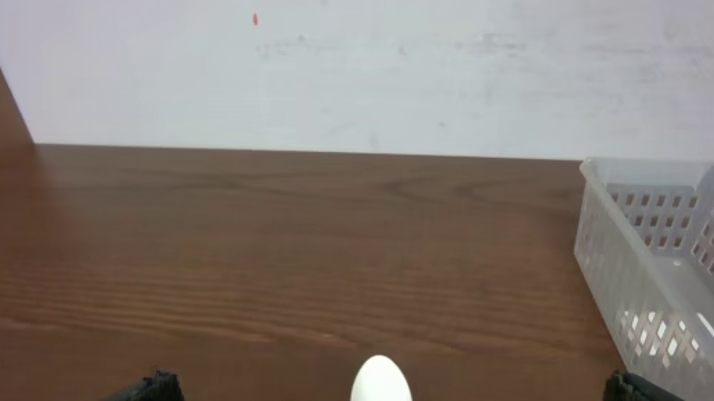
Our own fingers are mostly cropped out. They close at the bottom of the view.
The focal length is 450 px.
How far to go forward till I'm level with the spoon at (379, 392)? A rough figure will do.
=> 5 inches forward.
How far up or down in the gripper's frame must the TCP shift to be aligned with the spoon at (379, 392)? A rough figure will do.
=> 5 inches down.
